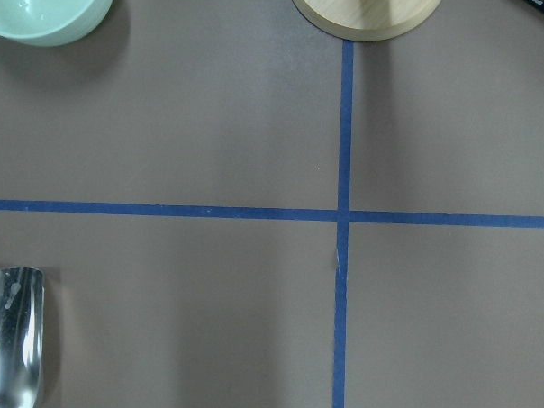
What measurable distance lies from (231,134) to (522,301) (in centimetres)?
28.6

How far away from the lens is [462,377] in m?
0.343

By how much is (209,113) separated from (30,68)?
179 millimetres

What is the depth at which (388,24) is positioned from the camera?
14.23 inches

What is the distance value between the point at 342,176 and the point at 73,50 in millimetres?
278

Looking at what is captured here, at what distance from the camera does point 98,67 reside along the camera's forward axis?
0.391m

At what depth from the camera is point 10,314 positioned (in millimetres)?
364

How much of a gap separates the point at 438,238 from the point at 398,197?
0.157 ft

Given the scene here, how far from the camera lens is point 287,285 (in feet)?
1.183

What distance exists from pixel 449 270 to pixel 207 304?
210 mm

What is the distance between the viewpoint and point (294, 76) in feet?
1.232

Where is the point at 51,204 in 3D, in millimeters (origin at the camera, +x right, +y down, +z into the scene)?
(-201, 1, 383)

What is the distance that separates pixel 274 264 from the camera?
0.363 m

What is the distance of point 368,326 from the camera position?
35.2 cm

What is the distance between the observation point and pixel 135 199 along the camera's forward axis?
1.239 feet

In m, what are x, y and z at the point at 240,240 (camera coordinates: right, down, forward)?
(-0.027, 0.032, 0.367)

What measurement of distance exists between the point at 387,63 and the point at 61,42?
29.0 cm

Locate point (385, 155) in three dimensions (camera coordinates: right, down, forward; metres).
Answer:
(0.100, -0.043, 0.363)
